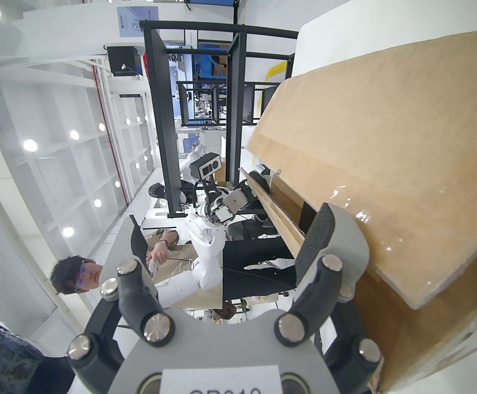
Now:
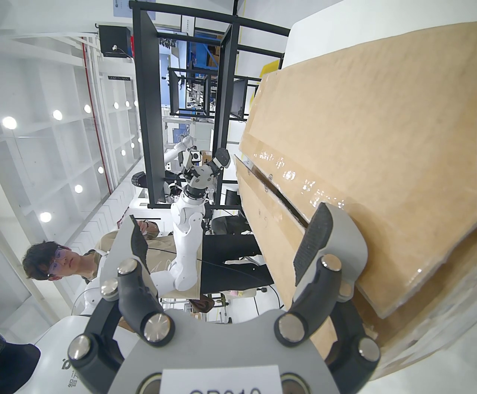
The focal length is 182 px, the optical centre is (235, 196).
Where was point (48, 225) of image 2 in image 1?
[71, 240]
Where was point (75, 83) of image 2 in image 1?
[89, 103]
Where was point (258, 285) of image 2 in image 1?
[281, 290]
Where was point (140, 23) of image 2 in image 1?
[151, 41]
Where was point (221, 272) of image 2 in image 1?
[242, 277]
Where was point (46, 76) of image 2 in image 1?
[61, 98]
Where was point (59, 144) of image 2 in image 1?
[77, 162]
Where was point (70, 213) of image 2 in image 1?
[91, 227]
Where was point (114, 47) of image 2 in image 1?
[123, 66]
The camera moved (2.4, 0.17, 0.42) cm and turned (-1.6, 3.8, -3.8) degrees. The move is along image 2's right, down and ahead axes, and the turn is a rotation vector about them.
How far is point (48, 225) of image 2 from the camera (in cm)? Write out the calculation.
Same point in image 1: (71, 240)
Lens distortion: too large to triangulate
Estimated depth ≈ 337.9 cm
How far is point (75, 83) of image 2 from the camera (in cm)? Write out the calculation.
Same point in image 1: (89, 103)
Lens distortion: too large to triangulate
Estimated depth ≈ 379.1 cm
